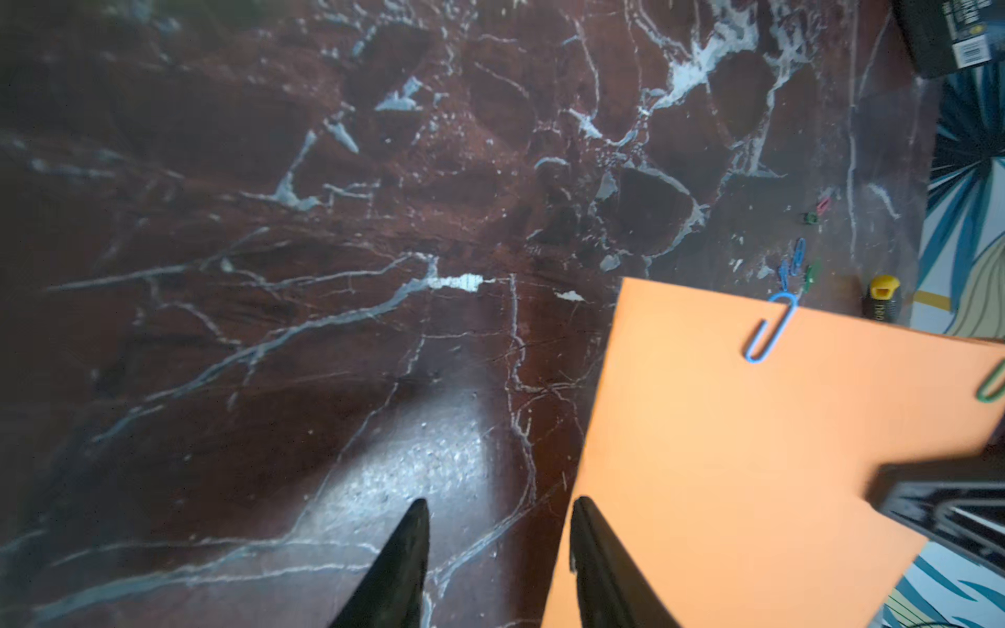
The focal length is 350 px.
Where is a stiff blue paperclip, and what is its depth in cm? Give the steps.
Position in the image: (801, 243)
Edges: (794, 276), (802, 238)
Apparent span = √((802 − 794)² + (276 − 238)²) = 39 px
Physical span ≈ 2.9 cm
Depth = focal length × physical span / apparent span = 350 × 2.9 / 39 = 26.0 cm
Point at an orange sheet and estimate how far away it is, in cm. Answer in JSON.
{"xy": [734, 454], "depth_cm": 11.9}
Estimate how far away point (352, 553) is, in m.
0.11
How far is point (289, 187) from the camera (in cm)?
9.6
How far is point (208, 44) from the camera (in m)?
0.09
